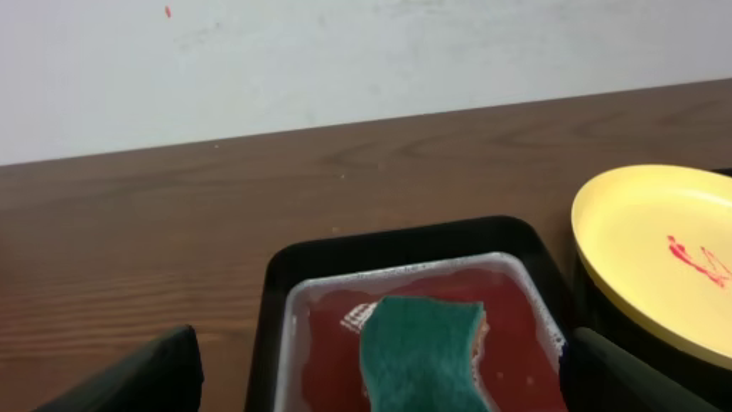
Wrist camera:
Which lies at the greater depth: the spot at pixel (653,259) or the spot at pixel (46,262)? spot at pixel (46,262)
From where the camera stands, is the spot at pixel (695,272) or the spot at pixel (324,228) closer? spot at pixel (695,272)
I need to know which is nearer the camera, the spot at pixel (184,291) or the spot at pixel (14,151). spot at pixel (184,291)
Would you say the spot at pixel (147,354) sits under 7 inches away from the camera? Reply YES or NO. YES
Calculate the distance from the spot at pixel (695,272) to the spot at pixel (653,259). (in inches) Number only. 1.0
